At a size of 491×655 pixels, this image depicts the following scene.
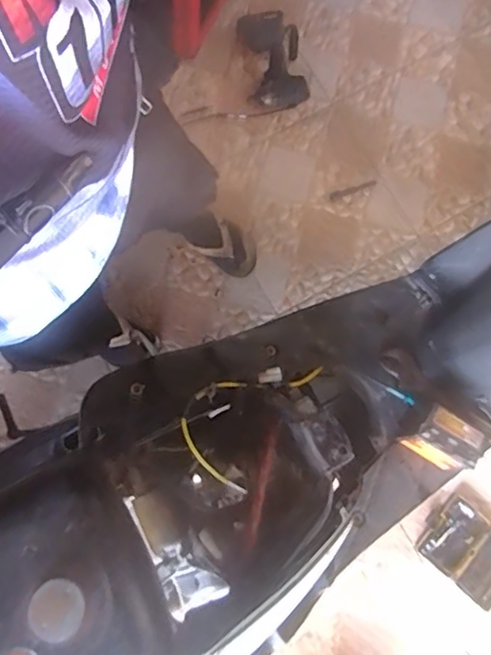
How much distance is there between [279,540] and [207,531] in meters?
0.110

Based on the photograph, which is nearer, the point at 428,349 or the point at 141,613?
the point at 141,613

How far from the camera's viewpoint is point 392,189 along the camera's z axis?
4.623ft

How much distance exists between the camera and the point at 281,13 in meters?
1.416

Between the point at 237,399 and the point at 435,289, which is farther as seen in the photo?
the point at 435,289

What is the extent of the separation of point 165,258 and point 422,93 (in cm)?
77.5

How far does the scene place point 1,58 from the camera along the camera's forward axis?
0.877 ft

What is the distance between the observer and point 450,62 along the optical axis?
1442mm

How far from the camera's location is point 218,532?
0.900 m

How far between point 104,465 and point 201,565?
0.975ft

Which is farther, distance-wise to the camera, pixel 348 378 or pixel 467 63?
pixel 467 63

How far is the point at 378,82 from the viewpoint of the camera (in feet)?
4.798

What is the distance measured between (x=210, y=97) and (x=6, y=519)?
3.743 feet

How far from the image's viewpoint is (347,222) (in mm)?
1400

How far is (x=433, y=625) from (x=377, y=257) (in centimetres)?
79.9

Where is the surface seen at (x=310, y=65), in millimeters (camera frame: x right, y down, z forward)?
(166, -676, 1449)

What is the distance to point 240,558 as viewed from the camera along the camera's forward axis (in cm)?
88.5

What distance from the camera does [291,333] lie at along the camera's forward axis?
43.15 inches

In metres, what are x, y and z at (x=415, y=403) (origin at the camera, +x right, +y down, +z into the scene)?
(0.313, 0.136, 1.118)

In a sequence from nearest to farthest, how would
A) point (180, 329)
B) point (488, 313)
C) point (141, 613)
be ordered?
point (141, 613), point (488, 313), point (180, 329)

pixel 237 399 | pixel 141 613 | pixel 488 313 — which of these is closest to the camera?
pixel 141 613

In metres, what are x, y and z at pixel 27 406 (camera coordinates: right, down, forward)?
(-0.496, 0.176, 1.329)

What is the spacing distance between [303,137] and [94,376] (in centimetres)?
76.1
